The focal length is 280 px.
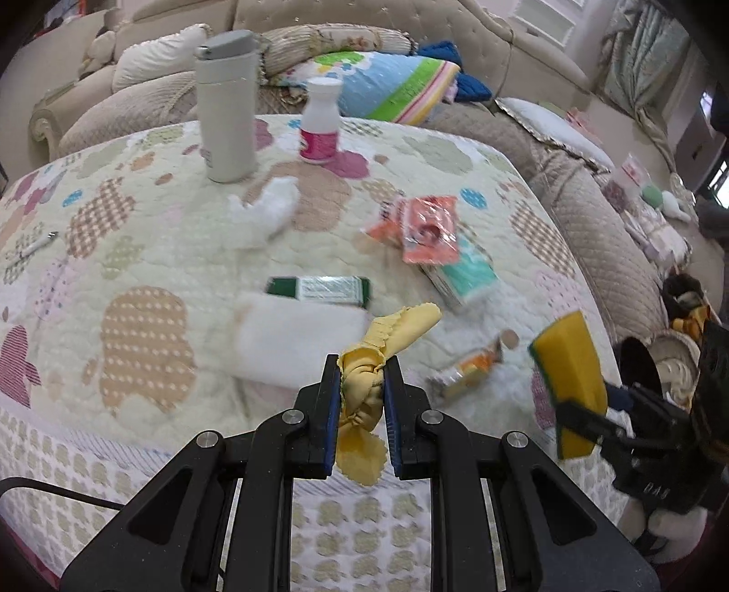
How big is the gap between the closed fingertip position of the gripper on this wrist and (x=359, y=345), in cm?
2.1

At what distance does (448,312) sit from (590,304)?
0.806ft

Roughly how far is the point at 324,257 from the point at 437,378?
138 millimetres

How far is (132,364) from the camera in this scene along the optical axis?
0.161 metres

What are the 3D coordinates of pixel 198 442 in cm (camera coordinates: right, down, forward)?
(-4.5, 4.0, 6.0)

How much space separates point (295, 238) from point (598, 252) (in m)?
0.979

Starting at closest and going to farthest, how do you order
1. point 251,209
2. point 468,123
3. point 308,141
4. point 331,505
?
point 331,505 < point 251,209 < point 308,141 < point 468,123

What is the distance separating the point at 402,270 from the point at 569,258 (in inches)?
11.13

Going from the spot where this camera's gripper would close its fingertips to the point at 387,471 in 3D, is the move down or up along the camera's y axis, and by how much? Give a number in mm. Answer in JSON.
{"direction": "down", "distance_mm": 81}

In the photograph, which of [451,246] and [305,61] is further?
[305,61]

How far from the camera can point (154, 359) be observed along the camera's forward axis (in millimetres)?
168

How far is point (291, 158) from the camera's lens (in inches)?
12.57

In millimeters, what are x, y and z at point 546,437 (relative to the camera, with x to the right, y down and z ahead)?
(166, 125, 188)

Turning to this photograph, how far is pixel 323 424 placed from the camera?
7.4cm

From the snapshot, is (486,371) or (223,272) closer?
(486,371)

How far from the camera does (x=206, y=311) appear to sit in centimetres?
19.8

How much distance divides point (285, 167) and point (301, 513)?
1.134 feet

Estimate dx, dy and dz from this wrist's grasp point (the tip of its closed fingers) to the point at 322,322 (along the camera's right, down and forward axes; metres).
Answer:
(-0.022, -0.020, 0.032)

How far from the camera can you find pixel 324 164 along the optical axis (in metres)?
0.321

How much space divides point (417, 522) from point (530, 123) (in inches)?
62.27

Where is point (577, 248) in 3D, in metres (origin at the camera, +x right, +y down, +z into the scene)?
(0.782, -0.179, 0.783)

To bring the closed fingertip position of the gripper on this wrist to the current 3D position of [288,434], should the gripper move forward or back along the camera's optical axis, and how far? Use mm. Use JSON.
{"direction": "back", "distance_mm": 62}

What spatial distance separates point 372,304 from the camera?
228mm

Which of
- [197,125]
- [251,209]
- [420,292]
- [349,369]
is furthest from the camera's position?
[197,125]

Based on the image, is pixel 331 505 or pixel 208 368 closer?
pixel 331 505

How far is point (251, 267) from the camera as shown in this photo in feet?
0.741

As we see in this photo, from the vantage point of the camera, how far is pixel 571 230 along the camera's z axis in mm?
816
